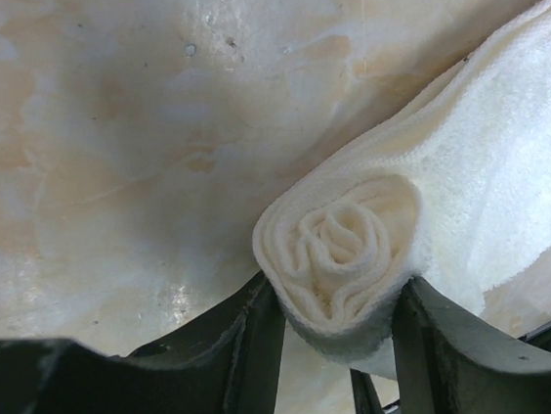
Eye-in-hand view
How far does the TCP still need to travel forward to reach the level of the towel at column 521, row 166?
~52 mm.
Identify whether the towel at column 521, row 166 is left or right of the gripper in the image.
Right.
